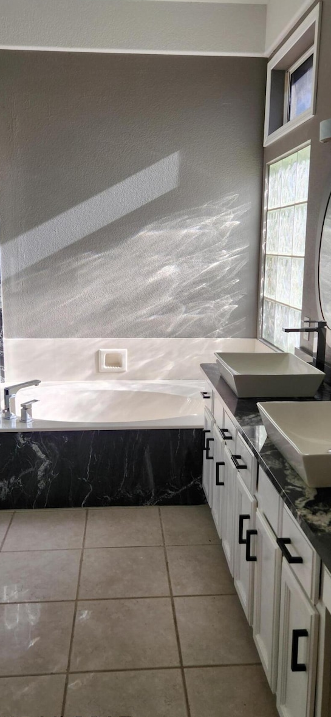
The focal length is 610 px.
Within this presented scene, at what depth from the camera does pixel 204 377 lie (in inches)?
156

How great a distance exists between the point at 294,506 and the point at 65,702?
1006 millimetres

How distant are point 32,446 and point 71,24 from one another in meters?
2.45

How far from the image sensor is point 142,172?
3.76 metres

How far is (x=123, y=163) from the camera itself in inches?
147

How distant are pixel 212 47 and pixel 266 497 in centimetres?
294

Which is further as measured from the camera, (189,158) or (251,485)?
(189,158)

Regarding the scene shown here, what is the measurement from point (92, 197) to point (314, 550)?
2.95 meters

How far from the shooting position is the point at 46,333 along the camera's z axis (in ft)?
12.7

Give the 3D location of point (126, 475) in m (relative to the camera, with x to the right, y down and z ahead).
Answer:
(-0.19, 0.57, 3.03)

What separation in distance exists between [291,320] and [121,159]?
1.46 meters

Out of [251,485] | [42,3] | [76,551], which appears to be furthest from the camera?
[42,3]

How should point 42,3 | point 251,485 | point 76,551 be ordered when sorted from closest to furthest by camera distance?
point 251,485, point 76,551, point 42,3

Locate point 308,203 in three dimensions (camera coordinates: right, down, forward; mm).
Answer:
(689, -744, 2940)

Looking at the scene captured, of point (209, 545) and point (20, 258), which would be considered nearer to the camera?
point (209, 545)

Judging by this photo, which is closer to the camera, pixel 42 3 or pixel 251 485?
pixel 251 485

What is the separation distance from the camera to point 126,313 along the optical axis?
12.8 feet

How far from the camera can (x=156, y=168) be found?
12.3 feet

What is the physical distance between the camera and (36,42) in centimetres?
353

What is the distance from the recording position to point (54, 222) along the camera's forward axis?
3776mm

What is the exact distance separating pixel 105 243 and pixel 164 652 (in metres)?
2.48

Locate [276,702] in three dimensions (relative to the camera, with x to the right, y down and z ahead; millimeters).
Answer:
(310, 964, 1749)

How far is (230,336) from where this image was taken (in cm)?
399
